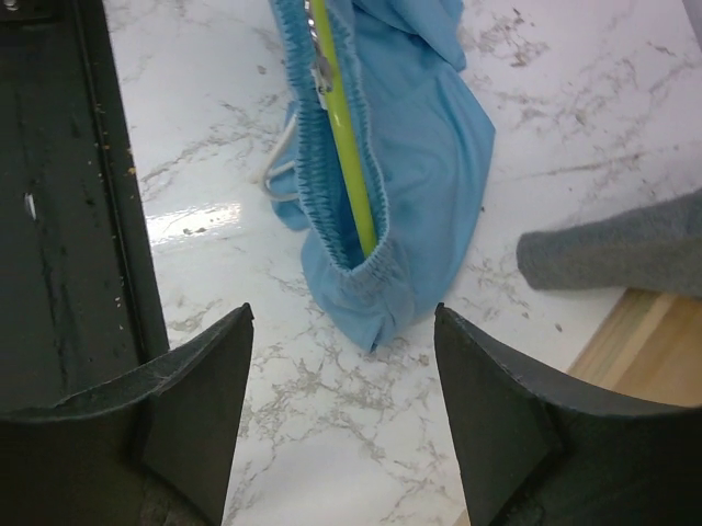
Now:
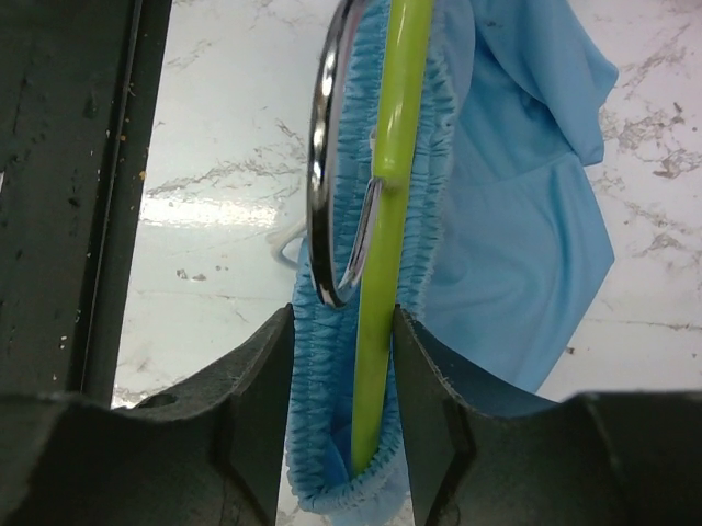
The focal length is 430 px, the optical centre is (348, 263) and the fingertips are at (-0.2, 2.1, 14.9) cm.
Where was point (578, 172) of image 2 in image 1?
[454, 75]
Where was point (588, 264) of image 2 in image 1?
[478, 140]
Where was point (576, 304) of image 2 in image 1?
[478, 172]
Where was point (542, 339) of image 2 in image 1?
[461, 205]
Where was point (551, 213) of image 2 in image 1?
[442, 110]
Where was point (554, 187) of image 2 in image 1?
[440, 91]
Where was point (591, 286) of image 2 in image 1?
[485, 156]
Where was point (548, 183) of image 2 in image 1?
[435, 89]
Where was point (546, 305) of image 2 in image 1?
[457, 178]
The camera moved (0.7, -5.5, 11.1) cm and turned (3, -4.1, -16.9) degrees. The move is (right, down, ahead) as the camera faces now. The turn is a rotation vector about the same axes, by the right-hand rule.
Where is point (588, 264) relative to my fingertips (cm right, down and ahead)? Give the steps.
Same point in image 1: (478, 140)
Lens distortion: small
Corrected for the turn = (478, 140) rotated by (-3, 4.1, 16.9) degrees = (538, 209)
Parallax in y = 209 − 264 = -55 px
Pixels from centre = 209 − 263 = -54 px
Depth = (focal length × move down − pixels from centre × move ahead) ÷ parallax = (430 × (-5.5) − (-54) × 11.1) ÷ (-55) = (-2365 − (-599.4)) ÷ (-55) = -1765.6 ÷ (-55) = 32.1 cm
Right of the camera ≈ 18.1 cm
Down from the camera ≈ 0.0 cm
From the fingertips = (right, down, depth) − fingertips = (18.1, 0.0, 32.1) − (-0.2, 2.1, 14.9) = (18.3, -2.1, 17.2) cm
Between the fingers? no
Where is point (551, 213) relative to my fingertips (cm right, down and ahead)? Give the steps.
Same point in image 1: (442, 110)
Lens distortion: small
Corrected for the turn = (442, 110) rotated by (-3, 4.1, 16.9) degrees = (510, 170)
Parallax in y = 170 − 213 = -43 px
Pixels from centre = 170 − 263 = -93 px
Depth = (focal length × move down − pixels from centre × move ahead) ÷ parallax = (430 × (-5.5) − (-93) × 11.1) ÷ (-43) = (-2365 − (-1032.3)) ÷ (-43) = -1332.7 ÷ (-43) = 31.0 cm
Right of the camera ≈ 14.7 cm
Down from the camera ≈ -3.7 cm
From the fingertips = (right, down, depth) − fingertips = (14.7, -3.7, 31.0) − (-0.2, 2.1, 14.9) = (14.9, -5.8, 16.1) cm
Between the fingers? no
